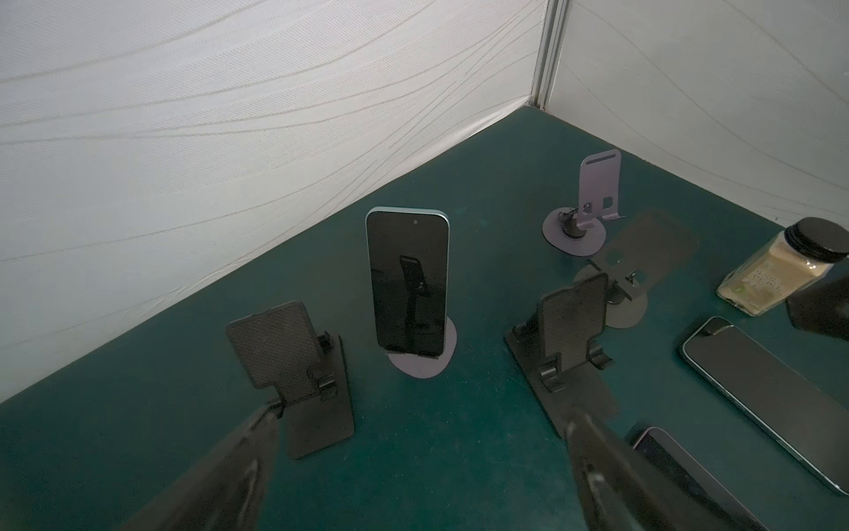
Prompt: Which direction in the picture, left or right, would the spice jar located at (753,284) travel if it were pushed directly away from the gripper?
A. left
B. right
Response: B. right

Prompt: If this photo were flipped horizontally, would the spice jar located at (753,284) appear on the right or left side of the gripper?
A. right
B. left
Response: B. left

